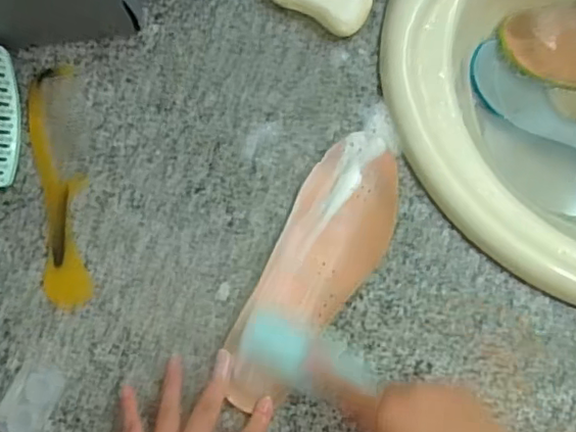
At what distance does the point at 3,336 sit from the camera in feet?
1.58

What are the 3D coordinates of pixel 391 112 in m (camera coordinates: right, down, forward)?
(0.086, -0.086, 0.494)

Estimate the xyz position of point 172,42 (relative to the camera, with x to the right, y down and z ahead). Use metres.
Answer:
(-0.102, -0.152, 0.515)

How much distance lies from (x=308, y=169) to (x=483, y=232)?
150 mm

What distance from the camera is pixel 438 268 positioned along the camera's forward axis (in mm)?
483

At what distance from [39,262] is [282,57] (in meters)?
0.27

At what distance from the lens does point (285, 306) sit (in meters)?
0.47

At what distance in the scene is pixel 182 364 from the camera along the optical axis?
473 millimetres

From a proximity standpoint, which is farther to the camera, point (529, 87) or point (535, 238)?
point (529, 87)

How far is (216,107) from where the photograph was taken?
506 millimetres

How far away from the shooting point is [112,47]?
51.6 centimetres

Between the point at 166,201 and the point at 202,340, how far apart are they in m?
0.12

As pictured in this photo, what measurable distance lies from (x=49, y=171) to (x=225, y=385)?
0.769 feet

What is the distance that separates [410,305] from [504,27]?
0.972ft

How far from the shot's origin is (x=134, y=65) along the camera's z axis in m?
0.51

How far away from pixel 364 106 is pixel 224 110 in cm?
11.9

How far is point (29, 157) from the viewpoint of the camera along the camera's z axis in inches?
19.81

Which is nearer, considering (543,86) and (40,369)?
(40,369)

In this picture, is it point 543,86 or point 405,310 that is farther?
point 543,86

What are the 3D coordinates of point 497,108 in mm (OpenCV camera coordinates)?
(202, -104, 578)

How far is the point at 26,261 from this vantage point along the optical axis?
491mm
